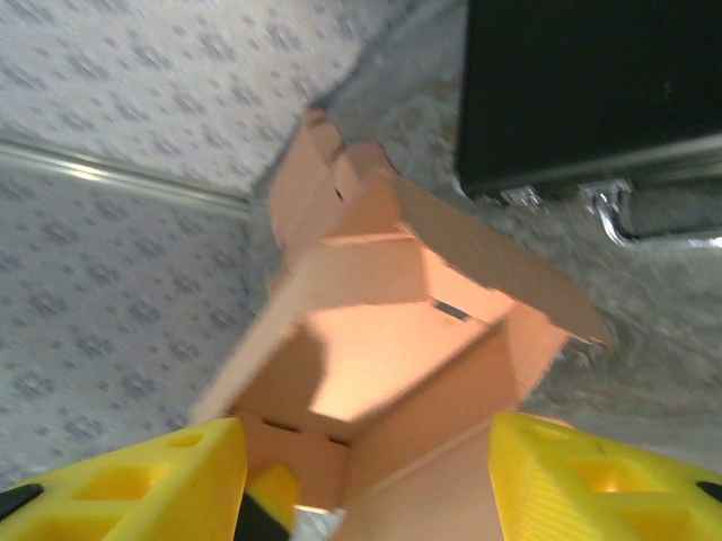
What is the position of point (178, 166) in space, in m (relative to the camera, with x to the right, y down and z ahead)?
(-0.325, -0.185, 0.775)

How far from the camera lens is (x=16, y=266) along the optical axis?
62.9 centimetres

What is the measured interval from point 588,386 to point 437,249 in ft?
0.706

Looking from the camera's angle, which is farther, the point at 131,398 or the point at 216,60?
the point at 131,398

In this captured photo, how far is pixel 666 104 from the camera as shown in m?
0.219

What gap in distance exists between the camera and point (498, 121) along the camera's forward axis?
303 mm

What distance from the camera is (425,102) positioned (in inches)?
18.43

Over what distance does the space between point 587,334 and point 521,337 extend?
0.089ft

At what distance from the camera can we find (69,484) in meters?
0.065

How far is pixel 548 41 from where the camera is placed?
279mm

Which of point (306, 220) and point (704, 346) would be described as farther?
point (306, 220)

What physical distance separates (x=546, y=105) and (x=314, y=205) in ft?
1.191

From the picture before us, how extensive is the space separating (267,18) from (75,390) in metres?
0.563

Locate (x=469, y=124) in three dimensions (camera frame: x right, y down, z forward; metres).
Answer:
(0.079, -0.108, 0.324)

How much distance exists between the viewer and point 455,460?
0.206 meters

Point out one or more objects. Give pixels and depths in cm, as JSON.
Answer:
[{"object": "box", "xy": [384, 339], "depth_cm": 21.4}]

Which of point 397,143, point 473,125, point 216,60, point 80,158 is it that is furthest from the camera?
point 80,158

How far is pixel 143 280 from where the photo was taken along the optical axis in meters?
0.727
